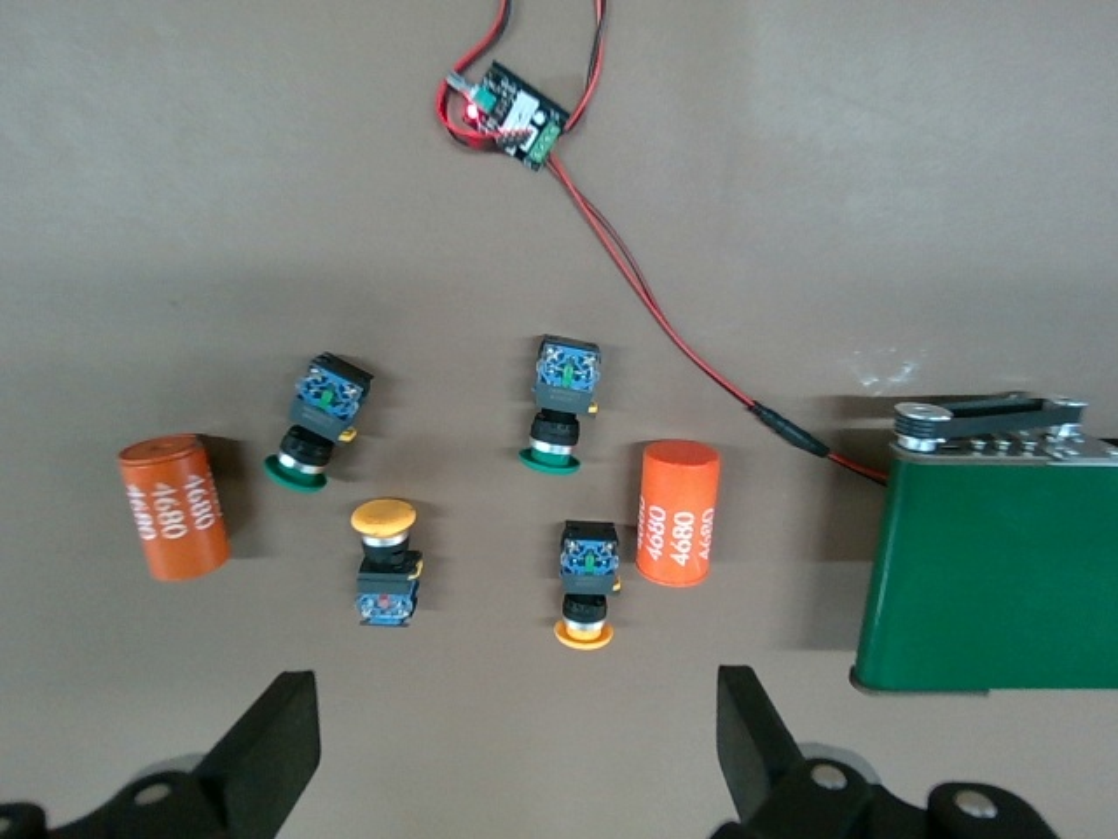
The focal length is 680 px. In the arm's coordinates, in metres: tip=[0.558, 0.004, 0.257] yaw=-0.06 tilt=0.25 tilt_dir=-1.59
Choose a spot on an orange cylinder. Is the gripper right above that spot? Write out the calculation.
Orange cylinder: pixel (165, 471)
Where the gripper would land: (540, 398)
Offset right in the image ≈ -0.220 m
Offset up in the image ≈ -0.035 m
Image right, in the arm's axes = (cos(yaw), sin(yaw)) = (cos(-0.06), sin(-0.06)) = (0.998, -0.060)
Image up, in the arm's axes = (-sin(yaw), cos(yaw)) = (0.060, 0.998)
Move = offset right * image right + offset up * image up = -0.220 * (0.998, -0.060) + (-0.035) * (0.060, 0.998) = (-0.222, -0.022) m
Target = tip + move = (0.558, 0.004) + (-0.222, -0.022) = (0.336, -0.018) m
Length of the move = sqrt((-0.222)^2 + (-0.022)^2) = 0.223 m
Lined up (within 0.02 m)? 0.223 >= 0.02, so no
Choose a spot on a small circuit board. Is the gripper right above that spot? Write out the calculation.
Small circuit board: pixel (514, 109)
Where the gripper would land: (540, 398)
Offset right in the image ≈ -0.009 m
Offset up in the image ≈ 0.156 m
Image right, in the arm's axes = (cos(yaw), sin(yaw)) = (cos(-0.06), sin(-0.06)) = (0.998, -0.060)
Image up, in the arm's axes = (-sin(yaw), cos(yaw)) = (0.060, 0.998)
Move = offset right * image right + offset up * image up = -0.009 * (0.998, -0.060) + 0.156 * (0.060, 0.998) = (0.000, 0.156) m
Target = tip + move = (0.558, 0.004) + (0.000, 0.156) = (0.558, 0.160) m
Length of the move = sqrt(0.000^2 + 0.156^2) = 0.156 m
Lined up (within 0.02 m)? 0.156 >= 0.02, so no
